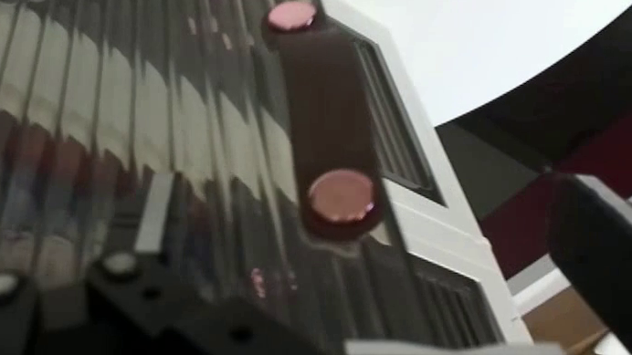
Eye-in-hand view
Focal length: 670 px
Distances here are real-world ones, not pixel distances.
How much is the distance from the spot at pixel (177, 289) to the spot at pixel (426, 65)? Roughly is fine.
around 25 in
Calculate the distance from the spot at pixel (588, 192) to the spot at pixel (545, 275). Roughly is fine.
around 36 in
Please report the distance between the lens and the spot at pixel (177, 289). Roughly is fine.
around 4 in
What's the distance to the spot at pixel (129, 276) from the camera position? Roughly is fine.
around 4 in
What's the distance from my viewpoint to the spot at pixel (588, 192)? Roughly is fine.
around 6 in
